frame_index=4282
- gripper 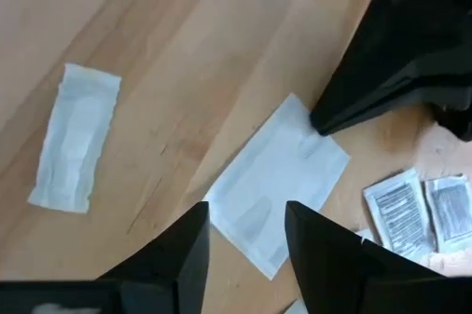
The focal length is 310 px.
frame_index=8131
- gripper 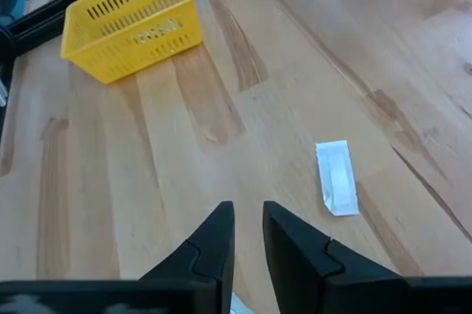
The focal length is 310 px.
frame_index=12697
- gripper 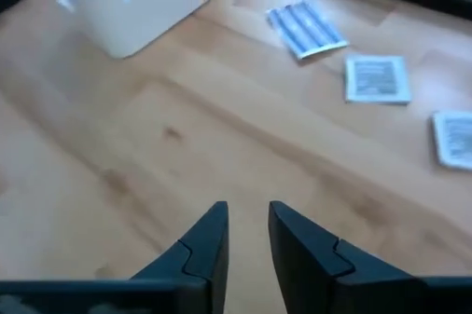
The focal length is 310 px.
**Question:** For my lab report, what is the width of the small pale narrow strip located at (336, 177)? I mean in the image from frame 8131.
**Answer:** Approximately 2.4 cm.

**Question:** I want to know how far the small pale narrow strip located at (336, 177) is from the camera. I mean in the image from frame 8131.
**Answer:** Its depth is about 21.4 cm.

